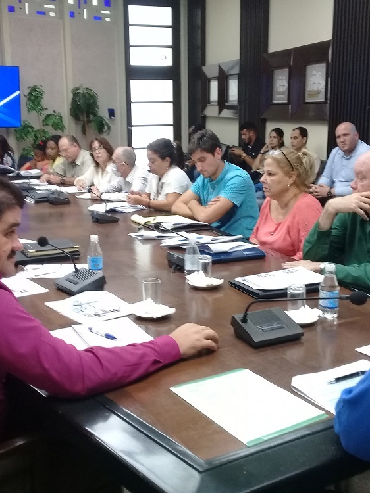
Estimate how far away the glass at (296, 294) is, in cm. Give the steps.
Edges: (296, 284), (296, 310)
Physical span ≈ 8.2 cm
Span in the image = 310 − 284 = 26 px
Focal length ≈ 590 px
Depth = focal length × physical span ÷ span in the image = 590 × 8.2 ÷ 26 = 186.1 cm
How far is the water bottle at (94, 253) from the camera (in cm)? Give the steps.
Edges: (95, 234), (95, 270)
Physical span ≈ 14.2 cm
Span in the image = 270 − 234 = 36 px
Depth = focal length × physical span ÷ span in the image = 590 × 14.2 ÷ 36 = 232.7 cm
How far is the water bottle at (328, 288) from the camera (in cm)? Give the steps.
Edges: (331, 263), (327, 319)
Physical span ≈ 17.7 cm
Span in the image = √((331 − 327)² + (319 − 263)²) = 56 px
Depth = focal length × physical span ÷ span in the image = 590 × 17.7 ÷ 56 = 186.5 cm
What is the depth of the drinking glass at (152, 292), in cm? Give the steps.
Edges: (154, 278), (154, 303)
Physical span ≈ 8.2 cm
Span in the image = 303 − 278 = 25 px
Depth = focal length × physical span ÷ span in the image = 590 × 8.2 ÷ 25 = 193.5 cm
